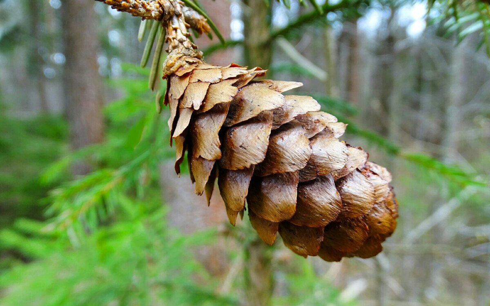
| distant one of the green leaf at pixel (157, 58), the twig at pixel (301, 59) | the twig |
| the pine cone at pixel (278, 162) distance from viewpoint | 3.8 inches |
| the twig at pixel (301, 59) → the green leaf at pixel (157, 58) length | 8.6 inches |
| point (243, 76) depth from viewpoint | 3.9 inches |
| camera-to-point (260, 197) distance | 3.8 inches |
